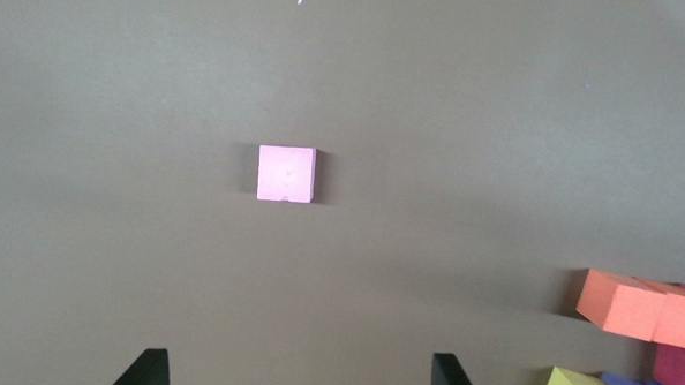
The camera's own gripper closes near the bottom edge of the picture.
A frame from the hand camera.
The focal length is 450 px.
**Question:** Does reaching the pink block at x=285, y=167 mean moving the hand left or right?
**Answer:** left

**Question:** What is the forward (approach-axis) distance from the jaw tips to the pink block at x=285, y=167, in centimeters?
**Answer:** 35.0 cm

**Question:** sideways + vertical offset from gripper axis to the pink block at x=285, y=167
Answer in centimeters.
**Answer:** 3.9 cm left, 7.7 cm up

